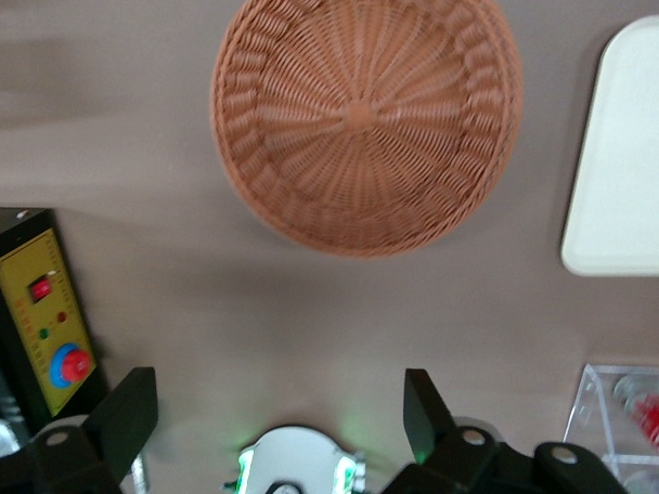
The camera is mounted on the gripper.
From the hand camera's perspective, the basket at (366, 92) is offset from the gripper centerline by 156 millimeters up.
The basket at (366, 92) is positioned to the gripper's right.
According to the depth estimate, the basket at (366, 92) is 431 millimeters from the camera.
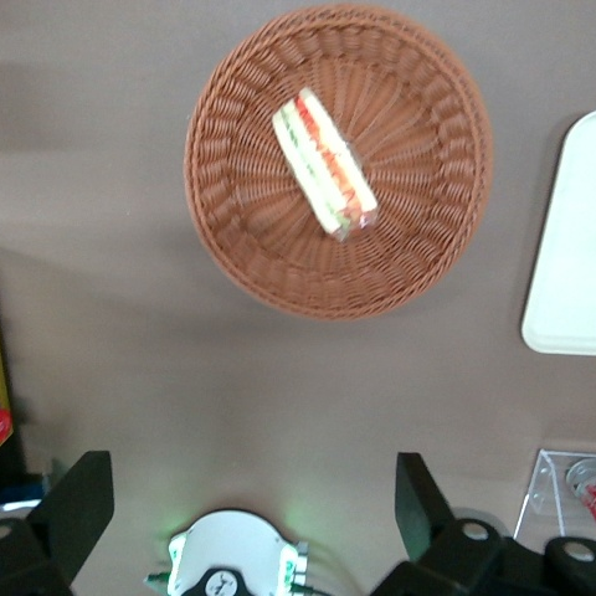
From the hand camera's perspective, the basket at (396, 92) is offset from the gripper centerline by 206 millimeters up.
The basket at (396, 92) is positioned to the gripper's right.
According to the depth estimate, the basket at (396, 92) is 470 millimeters from the camera.
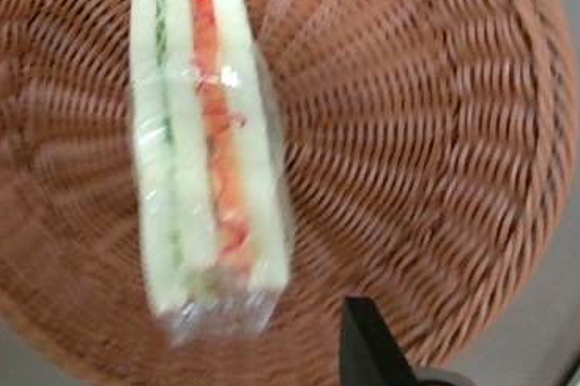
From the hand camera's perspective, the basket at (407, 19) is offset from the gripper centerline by 73 millimeters up.
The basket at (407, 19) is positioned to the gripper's right.
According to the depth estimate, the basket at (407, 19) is 286 millimeters from the camera.
